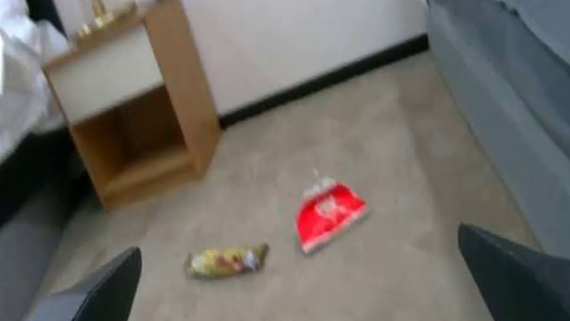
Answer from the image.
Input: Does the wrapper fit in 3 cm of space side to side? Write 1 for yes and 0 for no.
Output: 0
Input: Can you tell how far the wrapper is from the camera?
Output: 92.4 cm
